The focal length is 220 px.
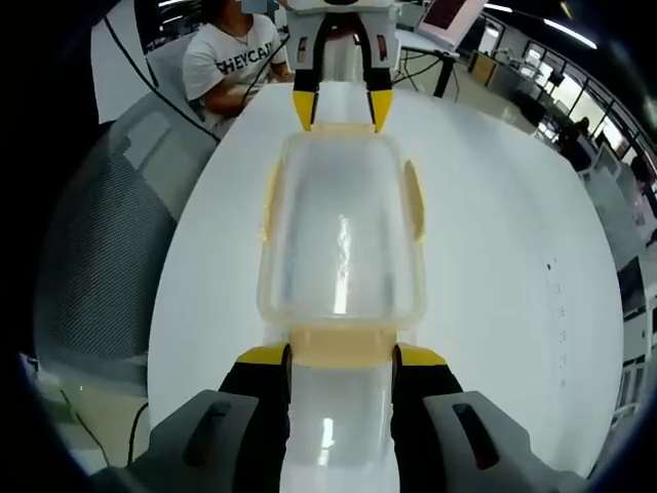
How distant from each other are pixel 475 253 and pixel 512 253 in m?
0.081

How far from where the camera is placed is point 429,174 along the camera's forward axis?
30.2 centimetres

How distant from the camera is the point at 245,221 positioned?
10.07 inches

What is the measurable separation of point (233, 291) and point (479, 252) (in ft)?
1.015

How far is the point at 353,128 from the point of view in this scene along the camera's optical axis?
0.624 feet

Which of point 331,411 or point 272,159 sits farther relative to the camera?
point 272,159

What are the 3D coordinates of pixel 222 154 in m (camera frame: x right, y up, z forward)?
(-0.197, 0.165, 0.314)

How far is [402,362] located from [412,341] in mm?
128

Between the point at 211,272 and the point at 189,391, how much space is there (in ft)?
0.483

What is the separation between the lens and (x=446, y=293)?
0.223 m

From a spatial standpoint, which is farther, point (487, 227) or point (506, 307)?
point (487, 227)

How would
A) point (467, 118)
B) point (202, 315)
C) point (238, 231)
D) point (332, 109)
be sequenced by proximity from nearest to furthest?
1. point (202, 315)
2. point (238, 231)
3. point (332, 109)
4. point (467, 118)

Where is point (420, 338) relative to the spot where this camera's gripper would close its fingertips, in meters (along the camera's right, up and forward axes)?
(0.076, -0.036, 0.073)

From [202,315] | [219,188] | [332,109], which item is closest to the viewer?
[202,315]

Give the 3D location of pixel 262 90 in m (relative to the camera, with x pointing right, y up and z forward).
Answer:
(-0.194, 0.418, 0.435)

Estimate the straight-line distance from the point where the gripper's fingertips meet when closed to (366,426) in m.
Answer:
0.125

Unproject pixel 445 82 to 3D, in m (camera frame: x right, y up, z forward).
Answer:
(0.384, 0.591, 0.526)

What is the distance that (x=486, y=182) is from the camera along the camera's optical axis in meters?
0.308

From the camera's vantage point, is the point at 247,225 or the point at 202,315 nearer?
the point at 202,315

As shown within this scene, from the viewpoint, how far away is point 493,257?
244 millimetres

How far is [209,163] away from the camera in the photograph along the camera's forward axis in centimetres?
30.6

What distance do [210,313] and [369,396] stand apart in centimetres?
18.7

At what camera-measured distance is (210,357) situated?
0.603ft

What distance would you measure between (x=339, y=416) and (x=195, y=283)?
21.5 centimetres

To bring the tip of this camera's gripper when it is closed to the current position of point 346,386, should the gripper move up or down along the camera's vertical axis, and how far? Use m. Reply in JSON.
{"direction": "down", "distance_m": 0.076}

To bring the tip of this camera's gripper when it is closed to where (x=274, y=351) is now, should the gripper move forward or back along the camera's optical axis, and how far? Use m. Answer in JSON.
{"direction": "back", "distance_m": 0.033}

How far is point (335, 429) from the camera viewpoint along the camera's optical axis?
0.522 feet
